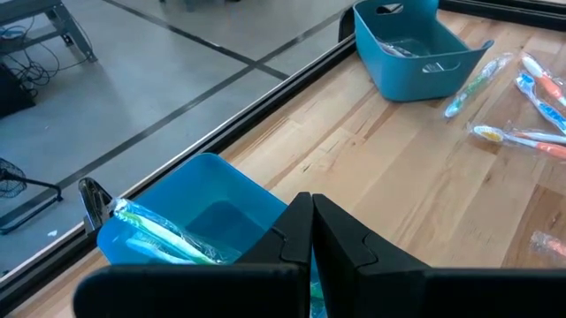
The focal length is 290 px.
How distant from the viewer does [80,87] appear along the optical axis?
90.67 inches

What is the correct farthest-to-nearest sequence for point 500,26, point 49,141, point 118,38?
point 118,38, point 49,141, point 500,26

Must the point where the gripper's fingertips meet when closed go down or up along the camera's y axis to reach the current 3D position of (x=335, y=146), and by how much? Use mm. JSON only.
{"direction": "up", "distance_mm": 39}

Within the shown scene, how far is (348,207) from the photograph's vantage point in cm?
31.2

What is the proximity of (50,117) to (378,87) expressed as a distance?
96.70 inches

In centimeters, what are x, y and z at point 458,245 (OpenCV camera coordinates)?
(16.7, 8.0, 27.2)

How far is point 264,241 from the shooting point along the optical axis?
6.8 centimetres

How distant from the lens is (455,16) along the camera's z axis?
59.4cm

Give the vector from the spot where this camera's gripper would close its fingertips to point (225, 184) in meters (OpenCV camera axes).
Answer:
(-0.075, 0.006, 0.204)

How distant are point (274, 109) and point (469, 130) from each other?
0.268 meters

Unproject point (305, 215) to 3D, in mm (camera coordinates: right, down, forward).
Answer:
(6, 16, 84)

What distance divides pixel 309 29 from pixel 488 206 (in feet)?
8.767

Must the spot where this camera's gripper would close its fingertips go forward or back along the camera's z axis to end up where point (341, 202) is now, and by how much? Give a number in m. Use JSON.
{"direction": "forward", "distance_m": 0.207}

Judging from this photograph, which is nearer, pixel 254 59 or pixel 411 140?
pixel 411 140

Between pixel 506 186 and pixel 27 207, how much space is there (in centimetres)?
195.1

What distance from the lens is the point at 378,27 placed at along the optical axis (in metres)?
0.509

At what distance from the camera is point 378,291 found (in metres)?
0.048

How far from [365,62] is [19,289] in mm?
527

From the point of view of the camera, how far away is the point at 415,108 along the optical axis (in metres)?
0.413

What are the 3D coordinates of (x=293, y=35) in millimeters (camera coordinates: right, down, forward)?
(76, -1142, 2591)

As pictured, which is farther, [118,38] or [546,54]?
[118,38]

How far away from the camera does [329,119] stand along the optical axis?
412mm

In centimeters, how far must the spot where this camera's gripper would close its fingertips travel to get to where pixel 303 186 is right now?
22.8

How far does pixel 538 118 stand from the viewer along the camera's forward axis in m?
0.375

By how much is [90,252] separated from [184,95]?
1953mm

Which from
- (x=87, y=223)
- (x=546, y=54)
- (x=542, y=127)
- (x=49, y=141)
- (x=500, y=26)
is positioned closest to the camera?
(x=87, y=223)

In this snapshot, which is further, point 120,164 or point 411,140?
point 120,164
